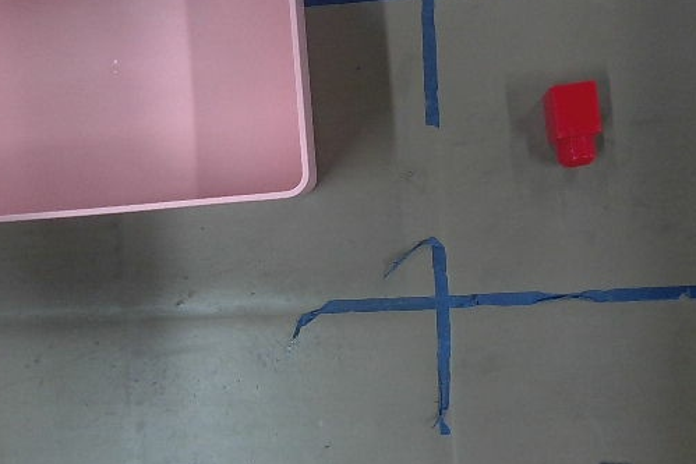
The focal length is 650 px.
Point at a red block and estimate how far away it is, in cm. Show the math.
Position in the image: (572, 102)
Endpoints: (568, 83), (580, 165)
Span in the image = √((580 - 568)² + (165 - 83)²) = 83 px
True span ≈ 5.7 cm
Distance = focal length · true span / span in the image = 650 · 5.7 / 83 = 44.6 cm
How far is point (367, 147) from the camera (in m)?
0.498
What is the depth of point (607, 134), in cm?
48.1
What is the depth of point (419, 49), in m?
0.492
